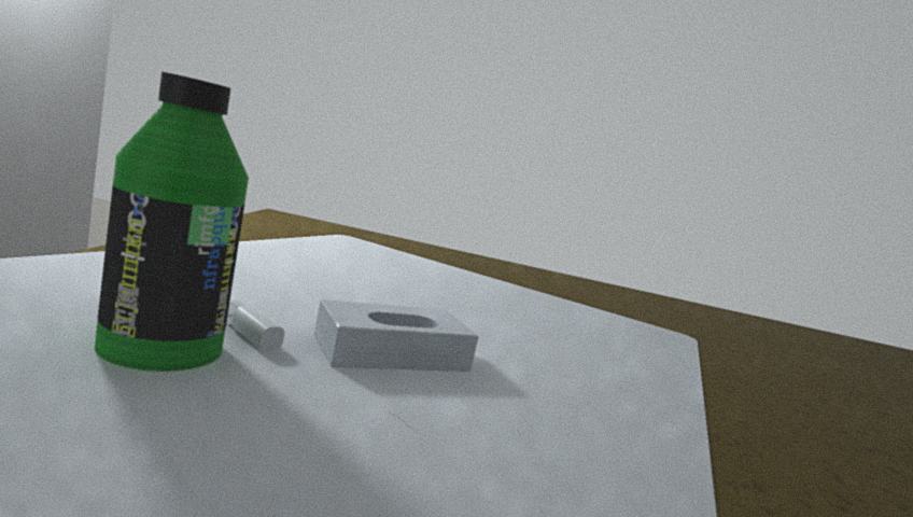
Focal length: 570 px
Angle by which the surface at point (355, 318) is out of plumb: 90 deg
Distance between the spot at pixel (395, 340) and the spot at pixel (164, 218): 136 millimetres
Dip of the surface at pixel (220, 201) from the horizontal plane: 89 deg
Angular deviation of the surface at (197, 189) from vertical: 0 deg
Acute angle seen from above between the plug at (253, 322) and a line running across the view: 44 deg
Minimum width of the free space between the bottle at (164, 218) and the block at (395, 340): 55 millimetres
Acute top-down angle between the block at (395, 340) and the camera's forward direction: 63 deg
